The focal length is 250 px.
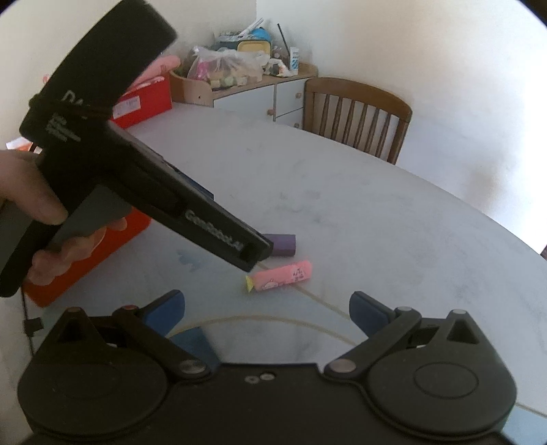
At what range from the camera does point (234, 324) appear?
199mm

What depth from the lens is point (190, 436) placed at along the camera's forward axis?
3.4 centimetres

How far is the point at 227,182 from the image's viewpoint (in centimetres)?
34.3

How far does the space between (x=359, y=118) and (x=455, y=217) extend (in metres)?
0.757

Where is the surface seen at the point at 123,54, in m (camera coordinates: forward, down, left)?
(0.065, -0.066, 0.053)

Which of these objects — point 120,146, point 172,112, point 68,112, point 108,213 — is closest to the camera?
point 68,112

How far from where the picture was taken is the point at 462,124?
68.8 cm

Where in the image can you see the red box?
(85, 264)

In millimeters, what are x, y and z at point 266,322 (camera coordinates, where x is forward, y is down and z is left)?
(202, 73, 2)

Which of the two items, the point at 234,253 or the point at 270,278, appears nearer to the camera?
the point at 234,253

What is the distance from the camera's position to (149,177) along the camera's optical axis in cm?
9.3

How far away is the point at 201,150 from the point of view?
1.371 ft

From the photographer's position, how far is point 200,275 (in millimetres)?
233

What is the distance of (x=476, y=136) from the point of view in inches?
26.45

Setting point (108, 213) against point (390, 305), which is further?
point (390, 305)

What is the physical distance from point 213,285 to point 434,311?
21.5cm

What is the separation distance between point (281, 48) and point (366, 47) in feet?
1.157

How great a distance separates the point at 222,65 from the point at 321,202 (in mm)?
588
